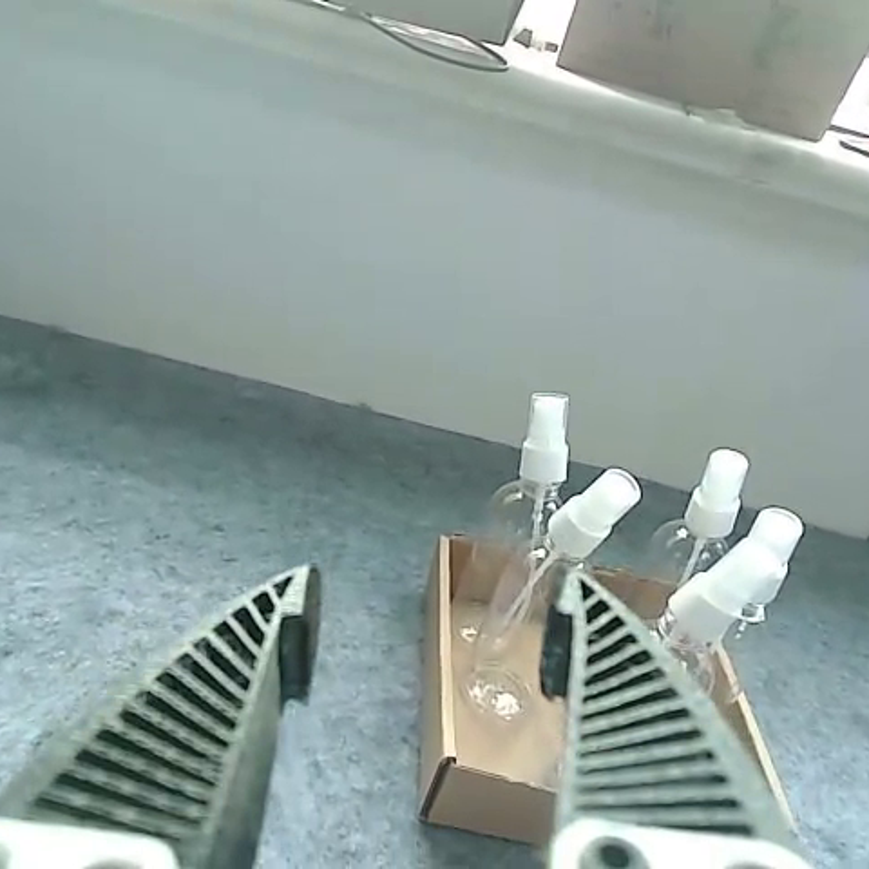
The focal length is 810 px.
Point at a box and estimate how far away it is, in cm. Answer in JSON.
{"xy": [775, 62], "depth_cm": 49.0}
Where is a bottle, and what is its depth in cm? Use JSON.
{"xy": [687, 544], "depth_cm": 41.1}
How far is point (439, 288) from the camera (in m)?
0.592
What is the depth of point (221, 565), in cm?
45.4
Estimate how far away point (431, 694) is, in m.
0.379
